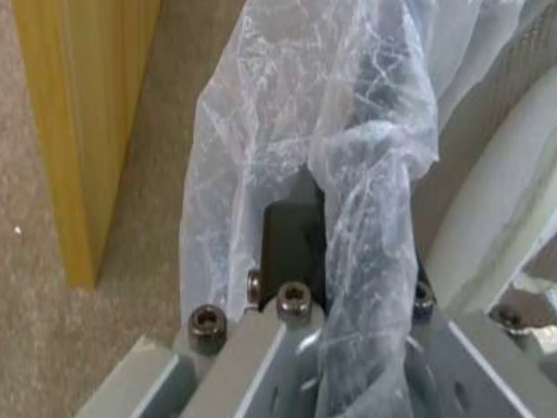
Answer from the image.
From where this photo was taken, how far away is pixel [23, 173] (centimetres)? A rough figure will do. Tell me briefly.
It's about 49 cm away.
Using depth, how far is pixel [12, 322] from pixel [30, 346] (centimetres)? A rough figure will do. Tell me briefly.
Roughly 3 cm.
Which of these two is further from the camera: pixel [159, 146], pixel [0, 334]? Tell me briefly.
Farther: pixel [159, 146]
